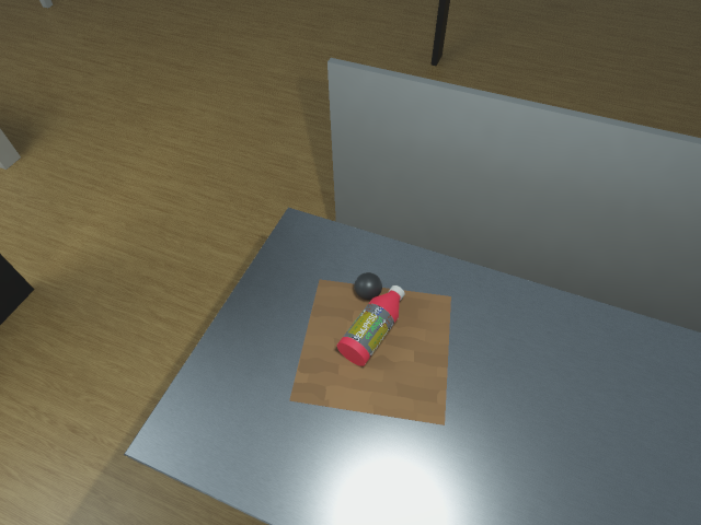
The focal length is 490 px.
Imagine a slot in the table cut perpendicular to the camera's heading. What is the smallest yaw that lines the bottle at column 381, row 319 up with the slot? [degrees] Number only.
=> 56
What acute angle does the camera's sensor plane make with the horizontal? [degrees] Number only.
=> 37
